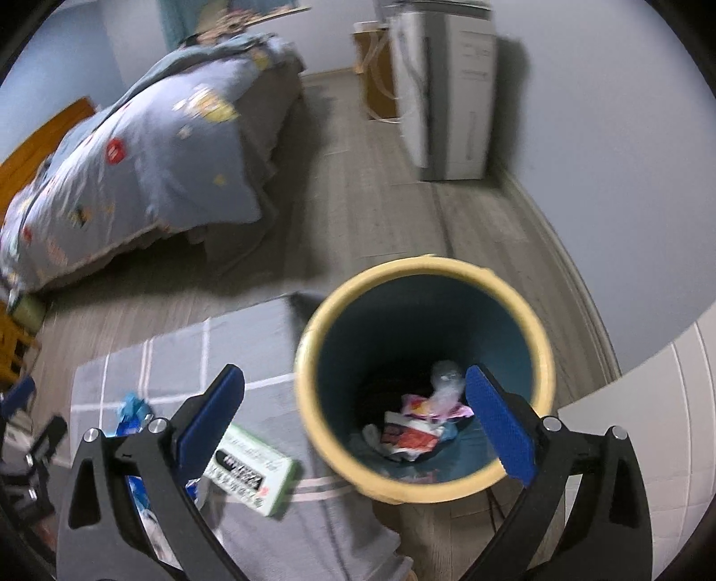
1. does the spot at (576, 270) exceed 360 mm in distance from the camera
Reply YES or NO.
YES
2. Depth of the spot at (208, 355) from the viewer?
318 mm
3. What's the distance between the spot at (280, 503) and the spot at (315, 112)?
1804 mm
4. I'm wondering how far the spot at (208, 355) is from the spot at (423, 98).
783 mm
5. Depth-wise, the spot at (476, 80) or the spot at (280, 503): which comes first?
the spot at (280, 503)
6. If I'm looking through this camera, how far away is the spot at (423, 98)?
604 mm
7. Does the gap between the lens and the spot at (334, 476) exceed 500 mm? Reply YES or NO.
NO
